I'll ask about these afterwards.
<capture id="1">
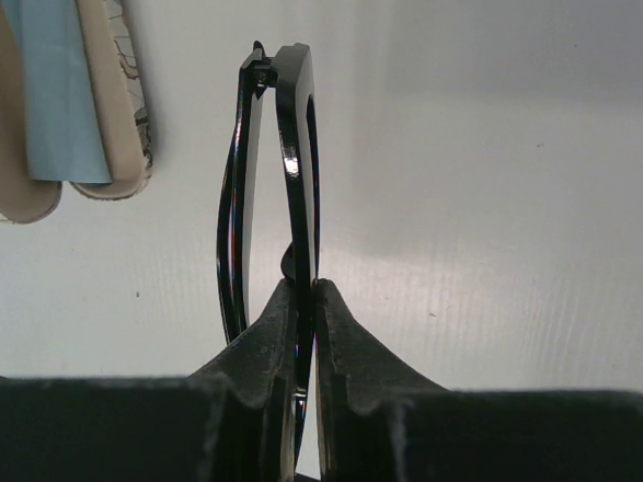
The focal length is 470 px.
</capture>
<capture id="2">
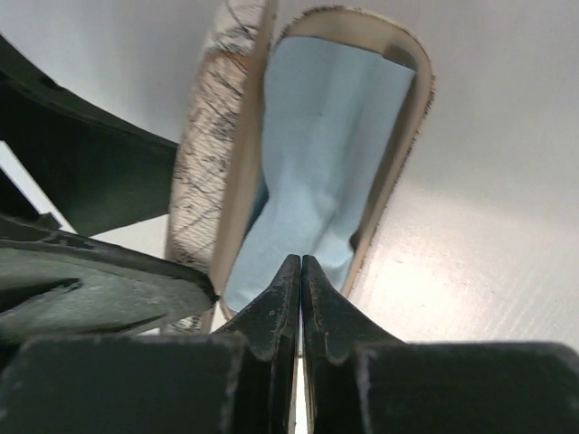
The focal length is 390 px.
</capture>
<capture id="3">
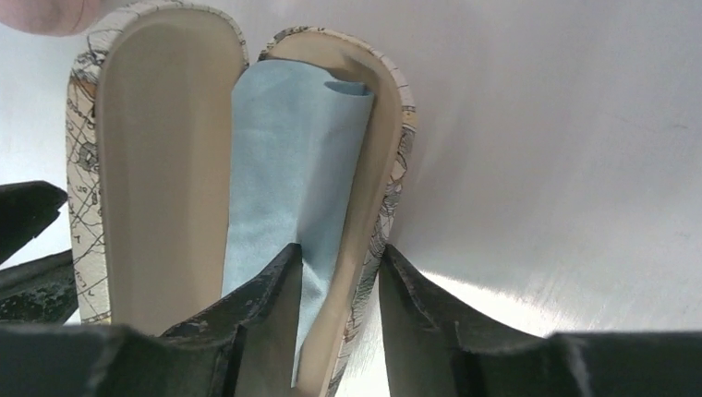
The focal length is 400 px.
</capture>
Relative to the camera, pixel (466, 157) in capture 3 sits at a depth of 5.1 inches.
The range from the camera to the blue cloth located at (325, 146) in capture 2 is 6.1 inches.
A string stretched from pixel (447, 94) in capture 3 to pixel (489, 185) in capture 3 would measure 1.2 inches.
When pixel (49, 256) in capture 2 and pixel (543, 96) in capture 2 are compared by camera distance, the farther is pixel (543, 96) in capture 2.
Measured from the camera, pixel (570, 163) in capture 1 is 7.7 inches away.
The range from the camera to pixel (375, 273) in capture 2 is 7.5 inches.
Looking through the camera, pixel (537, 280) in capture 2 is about 6.4 inches away.
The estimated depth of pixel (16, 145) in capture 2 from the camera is 6.1 inches.
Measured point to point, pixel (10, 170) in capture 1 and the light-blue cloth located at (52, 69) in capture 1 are 2.2 inches apart.
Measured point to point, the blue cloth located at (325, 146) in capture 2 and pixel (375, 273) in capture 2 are 2.8 inches apart.
